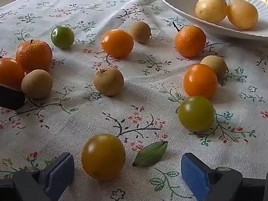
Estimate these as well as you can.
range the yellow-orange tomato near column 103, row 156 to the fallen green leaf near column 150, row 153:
41 mm
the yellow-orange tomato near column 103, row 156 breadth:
28 mm
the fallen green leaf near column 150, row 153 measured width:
14 mm
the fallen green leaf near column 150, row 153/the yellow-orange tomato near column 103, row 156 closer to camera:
the yellow-orange tomato
